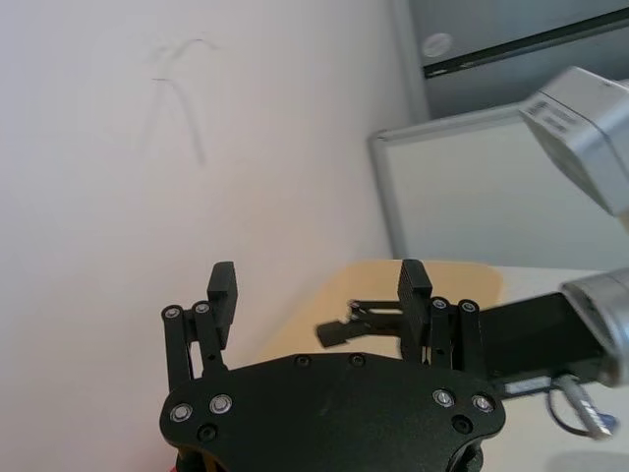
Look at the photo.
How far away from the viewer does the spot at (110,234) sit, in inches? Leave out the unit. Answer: 15
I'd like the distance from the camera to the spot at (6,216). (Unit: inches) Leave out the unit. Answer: 13
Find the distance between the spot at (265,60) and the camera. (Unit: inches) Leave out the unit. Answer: 22
